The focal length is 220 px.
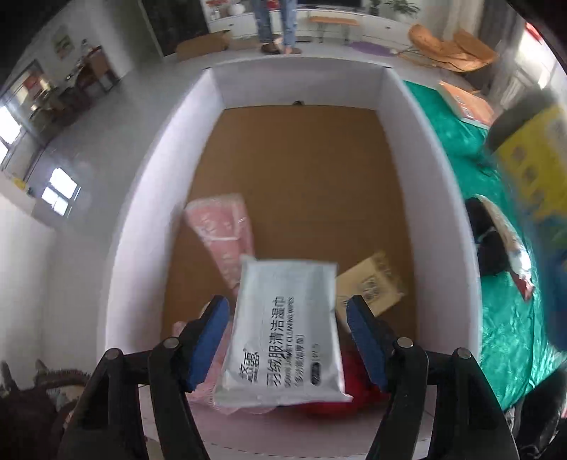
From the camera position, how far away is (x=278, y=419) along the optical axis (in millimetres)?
164

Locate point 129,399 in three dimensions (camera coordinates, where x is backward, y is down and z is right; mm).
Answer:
(-50, 59, -60)

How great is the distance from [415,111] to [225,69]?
285mm

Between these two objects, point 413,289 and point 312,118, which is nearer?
point 413,289

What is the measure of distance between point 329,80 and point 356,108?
0.249 feet

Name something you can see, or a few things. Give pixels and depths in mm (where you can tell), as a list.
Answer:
- white box (149, 212)
- pink pack (223, 234)
- tan packet (372, 287): 203 mm

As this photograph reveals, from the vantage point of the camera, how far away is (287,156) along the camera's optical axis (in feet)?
0.95

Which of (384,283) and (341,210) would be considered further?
(341,210)

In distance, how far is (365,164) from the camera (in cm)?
27.6

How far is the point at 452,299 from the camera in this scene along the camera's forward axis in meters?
0.14

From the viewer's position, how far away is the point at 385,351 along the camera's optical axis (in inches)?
2.64

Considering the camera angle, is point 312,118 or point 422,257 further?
point 312,118

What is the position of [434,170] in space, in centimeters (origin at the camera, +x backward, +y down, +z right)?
(-16.9, -7.1, 14.4)

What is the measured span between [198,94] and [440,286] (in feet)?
1.28

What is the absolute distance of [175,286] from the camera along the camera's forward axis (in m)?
0.23

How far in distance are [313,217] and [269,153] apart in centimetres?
12.0

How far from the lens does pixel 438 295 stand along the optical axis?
0.16 m

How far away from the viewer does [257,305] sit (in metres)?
0.12
